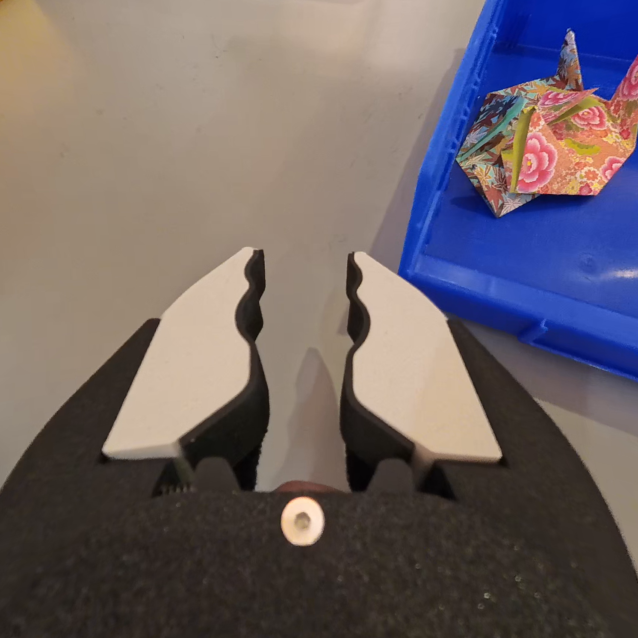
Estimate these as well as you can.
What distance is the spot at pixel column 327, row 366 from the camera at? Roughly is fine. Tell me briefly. Roughly 20 centimeters from the viewpoint.
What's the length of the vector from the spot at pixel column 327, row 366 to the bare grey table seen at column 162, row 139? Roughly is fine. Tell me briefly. It's about 23 centimeters.
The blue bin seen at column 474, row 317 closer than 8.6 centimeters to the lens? No.
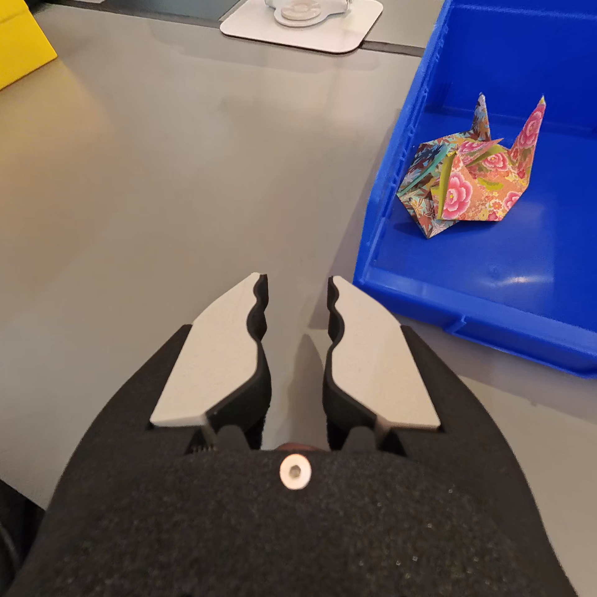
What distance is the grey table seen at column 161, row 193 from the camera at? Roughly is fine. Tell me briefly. Roughly 26 centimeters from the viewpoint.
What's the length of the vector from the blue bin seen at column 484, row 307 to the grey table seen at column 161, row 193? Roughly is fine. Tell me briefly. It's about 30 centimeters.
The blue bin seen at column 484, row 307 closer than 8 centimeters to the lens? No.
